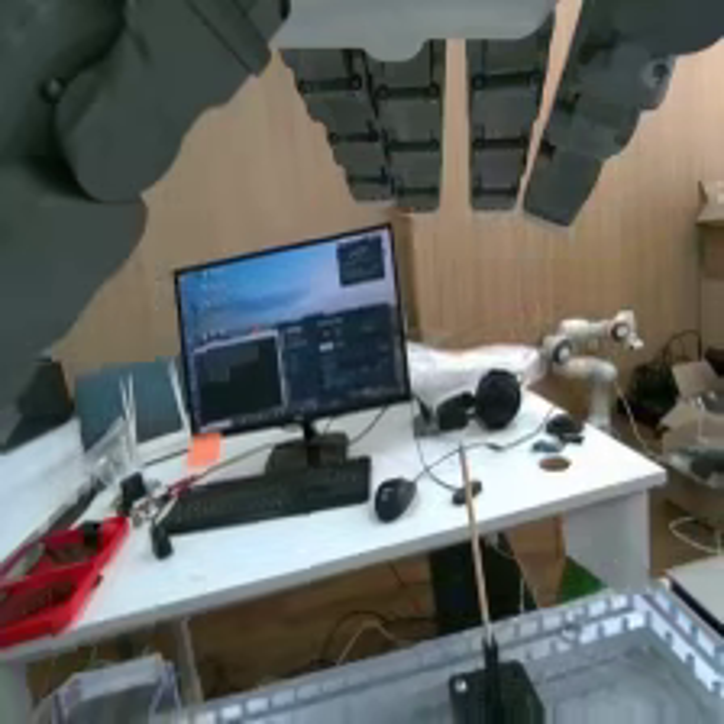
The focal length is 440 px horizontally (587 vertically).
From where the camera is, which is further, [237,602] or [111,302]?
[111,302]

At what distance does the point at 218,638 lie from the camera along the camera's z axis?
1850 millimetres

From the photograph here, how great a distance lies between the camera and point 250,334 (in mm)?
1069

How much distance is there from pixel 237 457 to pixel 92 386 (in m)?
1.733

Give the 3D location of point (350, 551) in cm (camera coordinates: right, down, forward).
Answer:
(-2.7, 23.8, 73.3)

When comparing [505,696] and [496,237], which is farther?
[496,237]

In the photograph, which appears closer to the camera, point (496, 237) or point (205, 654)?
point (205, 654)

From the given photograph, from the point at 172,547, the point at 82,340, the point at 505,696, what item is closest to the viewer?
the point at 505,696

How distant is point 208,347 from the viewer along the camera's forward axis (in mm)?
1074

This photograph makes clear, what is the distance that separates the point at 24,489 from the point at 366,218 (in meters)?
2.133

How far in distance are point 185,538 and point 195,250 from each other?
2.107 metres

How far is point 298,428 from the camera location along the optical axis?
126.7 cm

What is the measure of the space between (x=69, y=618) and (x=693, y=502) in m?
2.236

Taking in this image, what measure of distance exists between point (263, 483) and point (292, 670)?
0.958 metres

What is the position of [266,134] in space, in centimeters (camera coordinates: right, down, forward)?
(-60.5, -103.2, 266.9)

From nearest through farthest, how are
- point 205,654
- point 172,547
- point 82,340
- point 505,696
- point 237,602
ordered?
point 505,696 → point 237,602 → point 172,547 → point 205,654 → point 82,340

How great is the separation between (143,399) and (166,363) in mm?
194

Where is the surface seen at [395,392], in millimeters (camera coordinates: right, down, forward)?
(69, 58, 1054)

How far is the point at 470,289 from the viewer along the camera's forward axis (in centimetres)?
268.5

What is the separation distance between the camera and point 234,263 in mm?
1068

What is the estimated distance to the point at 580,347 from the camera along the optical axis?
8.721ft

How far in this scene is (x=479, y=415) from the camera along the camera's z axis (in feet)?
3.452

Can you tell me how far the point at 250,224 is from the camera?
2721 millimetres
